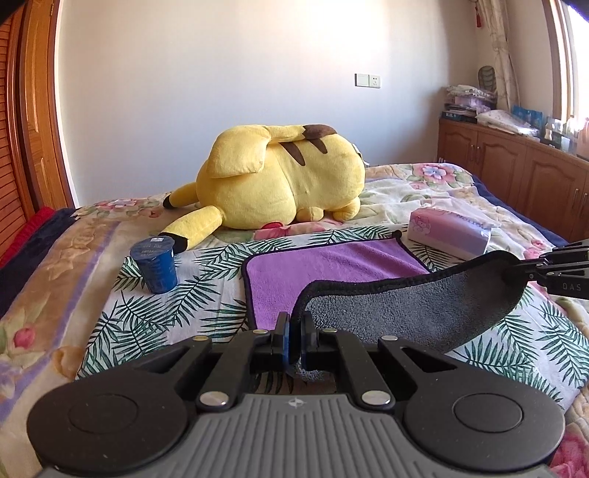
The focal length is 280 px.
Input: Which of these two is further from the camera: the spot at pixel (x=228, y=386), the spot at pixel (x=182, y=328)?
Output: The spot at pixel (x=182, y=328)
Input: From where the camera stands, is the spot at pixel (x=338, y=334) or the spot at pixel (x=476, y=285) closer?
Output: The spot at pixel (x=338, y=334)
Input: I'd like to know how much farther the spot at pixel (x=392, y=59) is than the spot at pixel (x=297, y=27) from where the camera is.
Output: 17.9 cm
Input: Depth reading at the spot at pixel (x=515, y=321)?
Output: 28.3 cm
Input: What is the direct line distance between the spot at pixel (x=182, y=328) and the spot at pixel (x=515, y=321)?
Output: 44.1 cm
